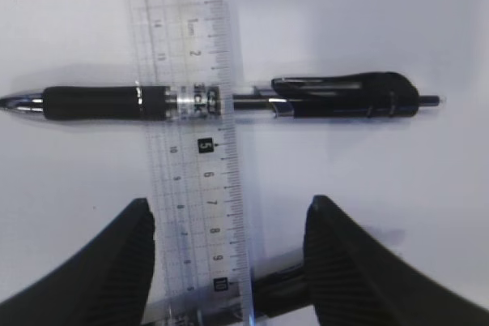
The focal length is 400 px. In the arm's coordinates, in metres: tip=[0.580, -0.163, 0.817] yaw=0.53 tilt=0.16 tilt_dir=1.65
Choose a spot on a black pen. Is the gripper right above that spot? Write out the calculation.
Black pen: at (213, 98)
Spot straight below the gripper: (223, 189)
Gap right in the picture ≈ -0.003 m
Gap up in the picture ≈ 0.030 m
Picture right, in the arm's axes = (cos(yaw), sin(yaw)) = (cos(0.53), sin(0.53)) = (0.863, 0.506)
Picture up, in the arm's axes = (-sin(yaw), cos(yaw)) = (-0.506, 0.863)
Move = gap right × picture right + gap up × picture up = -0.003 × (0.863, 0.506) + 0.030 × (-0.506, 0.863) = (-0.018, 0.024) m
Goal = tip + move = (0.580, -0.163) + (-0.018, 0.024) = (0.562, -0.139) m
Length of the move = √((-0.018)² + 0.024²) = 0.030 m
Lined up (within 0.02 m)? 0.030 ≥ 0.02, so no
